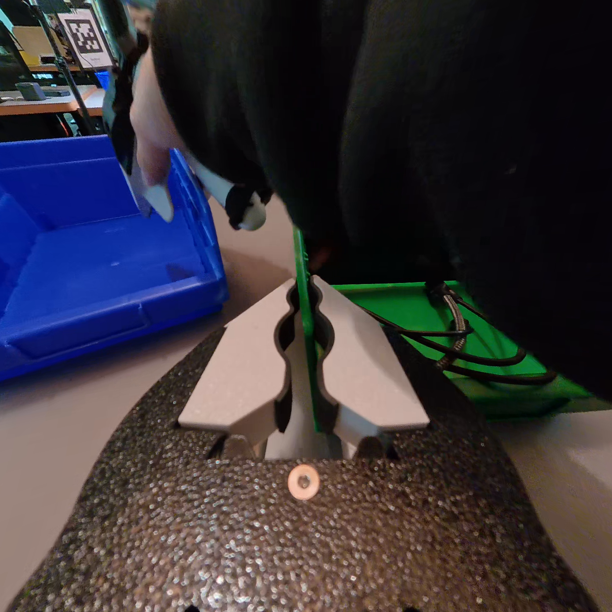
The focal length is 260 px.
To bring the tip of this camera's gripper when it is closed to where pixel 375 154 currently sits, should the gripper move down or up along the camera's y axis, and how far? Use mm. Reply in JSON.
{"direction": "up", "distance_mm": 18}

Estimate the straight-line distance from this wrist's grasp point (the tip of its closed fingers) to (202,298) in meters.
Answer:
0.105

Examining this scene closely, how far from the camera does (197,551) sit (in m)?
0.042

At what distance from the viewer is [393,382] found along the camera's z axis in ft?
0.248

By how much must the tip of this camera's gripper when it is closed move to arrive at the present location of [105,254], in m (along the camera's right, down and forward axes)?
(-0.248, -0.049, 0.165)

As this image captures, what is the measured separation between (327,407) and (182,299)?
17.2 centimetres

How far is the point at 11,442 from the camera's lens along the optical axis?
0.547 ft

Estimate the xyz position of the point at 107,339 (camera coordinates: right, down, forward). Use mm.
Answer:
(-155, 26, 200)

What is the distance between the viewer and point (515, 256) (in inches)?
1.89

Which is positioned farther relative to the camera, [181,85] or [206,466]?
[181,85]

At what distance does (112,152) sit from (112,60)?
2340 millimetres

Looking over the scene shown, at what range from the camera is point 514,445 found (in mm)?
168

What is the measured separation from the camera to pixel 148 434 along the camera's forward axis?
0.202 ft

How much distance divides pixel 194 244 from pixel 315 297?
270mm

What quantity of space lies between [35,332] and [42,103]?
162.8 centimetres

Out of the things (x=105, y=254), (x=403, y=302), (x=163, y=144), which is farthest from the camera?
(x=105, y=254)

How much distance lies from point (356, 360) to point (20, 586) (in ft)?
0.638

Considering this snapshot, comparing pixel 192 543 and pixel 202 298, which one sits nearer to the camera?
pixel 192 543

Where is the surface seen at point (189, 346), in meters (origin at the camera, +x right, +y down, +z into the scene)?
(-0.101, 0.035, 0.222)

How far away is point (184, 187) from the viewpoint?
0.268m

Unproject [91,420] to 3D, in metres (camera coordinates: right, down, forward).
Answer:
(-0.147, 0.079, 0.177)

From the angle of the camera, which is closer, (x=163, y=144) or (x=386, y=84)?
(x=386, y=84)

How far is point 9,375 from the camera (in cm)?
18.9

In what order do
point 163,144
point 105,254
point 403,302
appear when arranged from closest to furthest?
point 163,144, point 403,302, point 105,254

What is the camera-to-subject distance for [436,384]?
0.075 meters

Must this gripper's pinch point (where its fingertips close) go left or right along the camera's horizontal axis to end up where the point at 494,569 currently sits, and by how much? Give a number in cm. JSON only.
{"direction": "right", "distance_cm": 2.9}

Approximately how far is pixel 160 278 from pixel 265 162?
9.33 inches
